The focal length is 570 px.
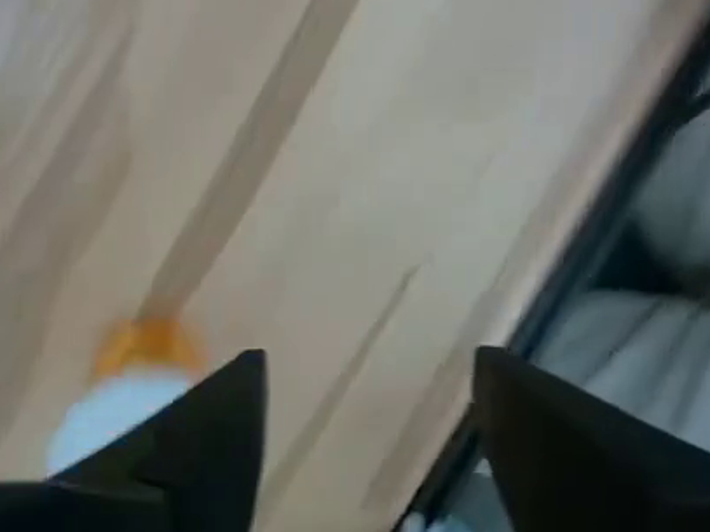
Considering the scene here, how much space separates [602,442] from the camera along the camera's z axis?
69 millimetres

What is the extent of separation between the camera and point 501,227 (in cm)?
23.8

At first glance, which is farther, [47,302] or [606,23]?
[606,23]

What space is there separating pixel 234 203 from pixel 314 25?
0.07m

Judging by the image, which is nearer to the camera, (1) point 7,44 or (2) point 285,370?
(1) point 7,44

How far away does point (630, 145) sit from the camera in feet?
0.82

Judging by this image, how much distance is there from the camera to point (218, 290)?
20.5 centimetres

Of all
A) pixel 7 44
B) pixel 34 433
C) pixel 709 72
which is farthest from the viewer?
pixel 709 72

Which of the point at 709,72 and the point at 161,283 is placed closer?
the point at 161,283

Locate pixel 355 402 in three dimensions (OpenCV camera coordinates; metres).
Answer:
(0.000, 0.056, 0.233)

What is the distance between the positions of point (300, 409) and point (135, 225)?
0.10 meters

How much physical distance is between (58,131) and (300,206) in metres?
0.09

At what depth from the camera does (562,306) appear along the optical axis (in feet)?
0.83

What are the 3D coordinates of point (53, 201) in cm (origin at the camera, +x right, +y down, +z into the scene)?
(-10.0, -2.1, 18.0)

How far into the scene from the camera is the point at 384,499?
0.25 m

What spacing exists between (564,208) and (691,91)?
0.08 m

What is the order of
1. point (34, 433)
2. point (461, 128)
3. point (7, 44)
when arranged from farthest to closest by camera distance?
point (461, 128) → point (34, 433) → point (7, 44)

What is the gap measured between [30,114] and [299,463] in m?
0.16

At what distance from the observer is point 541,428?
8.1cm

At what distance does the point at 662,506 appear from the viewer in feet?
0.19

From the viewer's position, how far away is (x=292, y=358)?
22.0 centimetres

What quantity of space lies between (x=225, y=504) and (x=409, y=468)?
0.615ft

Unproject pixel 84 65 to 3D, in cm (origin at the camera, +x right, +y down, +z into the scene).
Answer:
(-8.6, -6.4, 17.5)
